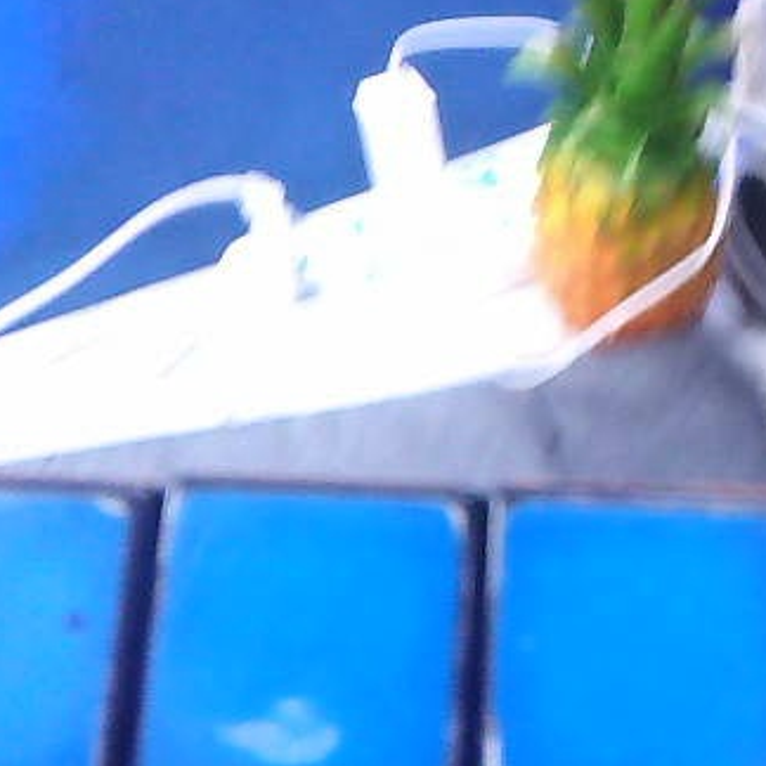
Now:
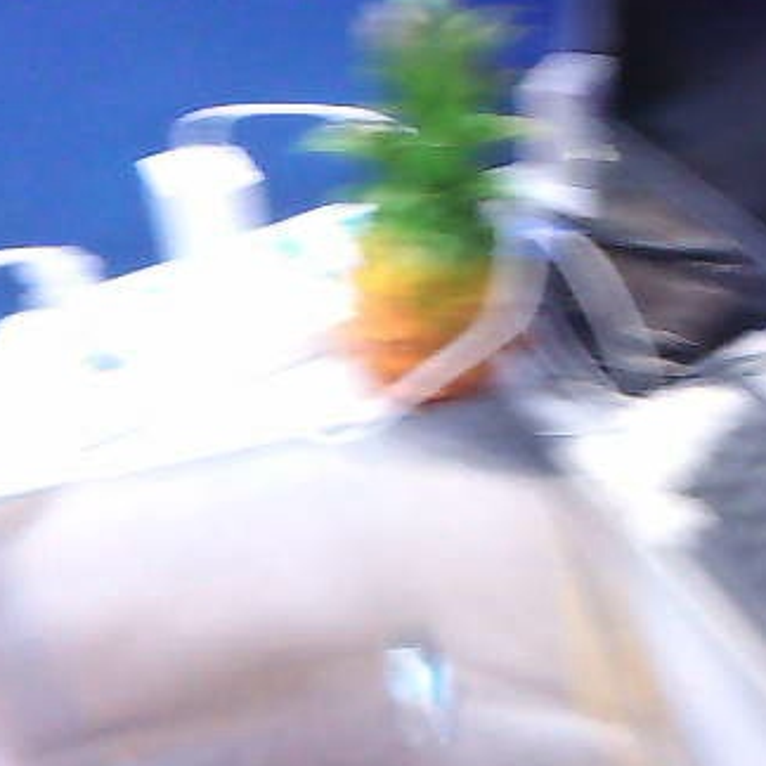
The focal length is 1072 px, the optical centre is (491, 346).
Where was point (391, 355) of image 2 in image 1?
[593, 287]
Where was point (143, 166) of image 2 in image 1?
[342, 98]
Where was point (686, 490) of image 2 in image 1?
out of view
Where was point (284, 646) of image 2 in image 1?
hidden
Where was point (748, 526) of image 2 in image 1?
out of view
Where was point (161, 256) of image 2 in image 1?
[361, 188]
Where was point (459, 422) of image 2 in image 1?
[664, 358]
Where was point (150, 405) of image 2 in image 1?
[351, 335]
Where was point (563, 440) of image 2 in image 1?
out of view
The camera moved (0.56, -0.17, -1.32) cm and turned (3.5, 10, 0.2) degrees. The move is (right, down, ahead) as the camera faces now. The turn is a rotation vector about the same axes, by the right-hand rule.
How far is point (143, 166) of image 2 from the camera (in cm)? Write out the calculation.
Match in image 1: (342, 98)
Lens distortion: small
Without the rotation = (342, 98) rotated by (-3.5, -10, -0.2) degrees = (147, 159)
Shift in y = 159 - 166 = -7 px, too small to triangulate
Estimated depth ≈ 61.0 cm
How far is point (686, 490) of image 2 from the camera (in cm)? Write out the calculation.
Match in image 1: out of view, so can't triangulate
Estimated depth ≈ 50.8 cm
